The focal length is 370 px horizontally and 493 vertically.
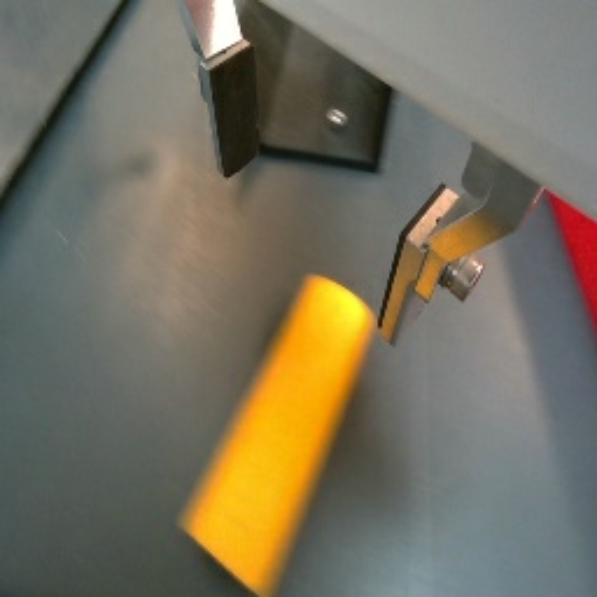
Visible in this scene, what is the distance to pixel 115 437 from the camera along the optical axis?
16.5 centimetres

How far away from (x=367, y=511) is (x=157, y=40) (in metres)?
0.30

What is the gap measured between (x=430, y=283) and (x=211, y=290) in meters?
0.12

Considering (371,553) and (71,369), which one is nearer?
(371,553)

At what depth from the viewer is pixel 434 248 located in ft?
0.36

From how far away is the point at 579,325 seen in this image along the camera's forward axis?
0.621 feet

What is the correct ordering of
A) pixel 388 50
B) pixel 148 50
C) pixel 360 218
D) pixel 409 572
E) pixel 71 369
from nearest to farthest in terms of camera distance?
pixel 388 50
pixel 409 572
pixel 71 369
pixel 360 218
pixel 148 50

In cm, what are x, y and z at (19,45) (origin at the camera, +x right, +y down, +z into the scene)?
(-18.1, -12.6, 24.1)

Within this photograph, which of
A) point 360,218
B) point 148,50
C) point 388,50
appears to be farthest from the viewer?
point 148,50

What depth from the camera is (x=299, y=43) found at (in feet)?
0.92

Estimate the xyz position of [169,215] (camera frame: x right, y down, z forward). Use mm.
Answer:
(-74, -37, 220)

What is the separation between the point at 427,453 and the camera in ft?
0.53

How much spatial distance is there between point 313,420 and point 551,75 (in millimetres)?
116

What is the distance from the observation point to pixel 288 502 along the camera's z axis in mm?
136

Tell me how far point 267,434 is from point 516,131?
113 millimetres

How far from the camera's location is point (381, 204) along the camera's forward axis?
0.22 metres

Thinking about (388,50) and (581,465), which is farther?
(581,465)

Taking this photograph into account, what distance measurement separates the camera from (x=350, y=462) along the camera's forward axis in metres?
0.16

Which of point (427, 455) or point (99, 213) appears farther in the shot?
point (99, 213)

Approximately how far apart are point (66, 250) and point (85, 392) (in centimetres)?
7.2

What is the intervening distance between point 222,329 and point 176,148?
113 mm

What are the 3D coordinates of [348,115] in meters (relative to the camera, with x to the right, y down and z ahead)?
(0.039, -0.093, 0.246)

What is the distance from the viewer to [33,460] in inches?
6.34
